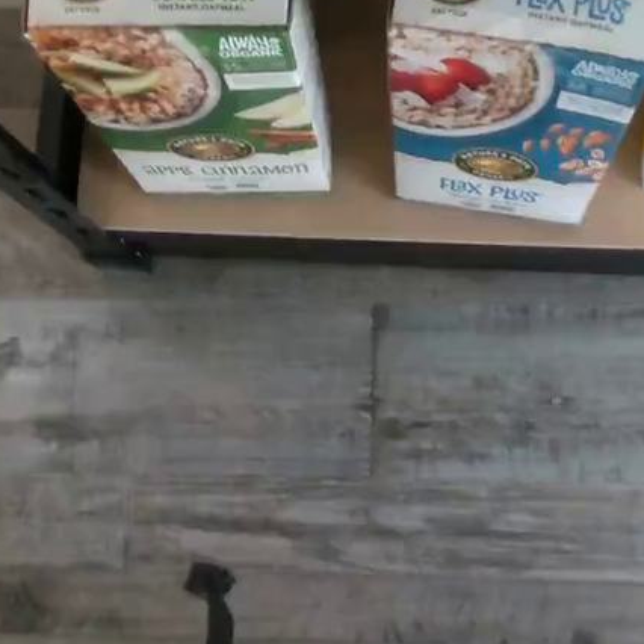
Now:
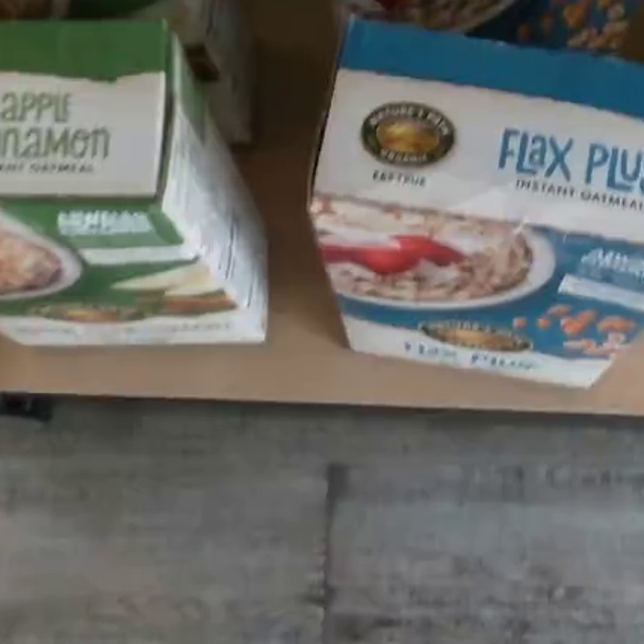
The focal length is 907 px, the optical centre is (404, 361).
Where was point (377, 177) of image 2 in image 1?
[434, 11]
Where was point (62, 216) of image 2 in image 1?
[222, 41]
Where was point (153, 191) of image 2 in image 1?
[284, 22]
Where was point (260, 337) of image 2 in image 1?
[327, 188]
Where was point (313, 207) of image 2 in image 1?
[391, 33]
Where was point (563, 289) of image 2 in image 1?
[559, 106]
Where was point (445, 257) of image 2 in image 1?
[477, 80]
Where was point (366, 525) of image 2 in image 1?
[404, 351]
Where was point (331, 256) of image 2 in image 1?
[396, 84]
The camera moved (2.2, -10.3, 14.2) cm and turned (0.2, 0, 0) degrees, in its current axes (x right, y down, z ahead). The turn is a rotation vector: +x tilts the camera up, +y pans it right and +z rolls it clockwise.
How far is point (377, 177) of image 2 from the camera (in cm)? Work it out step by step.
Match in image 1: (434, 11)
Lens distortion: small
Without the rotation = (434, 11) rotated by (-0.2, 0, 0) degrees = (434, 15)
Shift in y = 15 - 177 = -162 px
Pixels from centre = 15 - 361 = -346 px
Depth = (focal length × move down - pixels from centre × move ahead) / shift = (907 × (-10.3) - (-346) × 14.2) / (-162) = (-9342.1 - (-4913.2)) / (-162) = -4428.9 / (-162) = 27.3 cm
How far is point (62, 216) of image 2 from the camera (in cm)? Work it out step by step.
Match in image 1: (222, 41)
Lens distortion: small
Without the rotation = (222, 41) rotated by (-0.2, 0, 0) degrees = (222, 45)
Shift in y = 45 - 216 = -171 px
Pixels from centre = 45 - 361 = -316 px
Depth = (focal length × move down - pixels from centre × move ahead) / shift = (907 × (-10.3) - (-316) × 14.2) / (-171) = (-9342.1 - (-4487.2)) / (-171) = -4854.9 / (-171) = 28.4 cm
